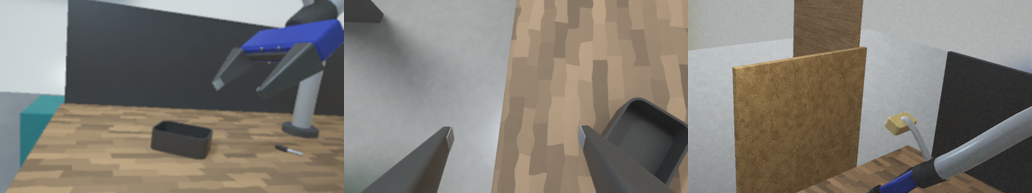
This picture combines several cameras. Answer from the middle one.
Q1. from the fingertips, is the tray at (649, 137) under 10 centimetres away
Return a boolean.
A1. false

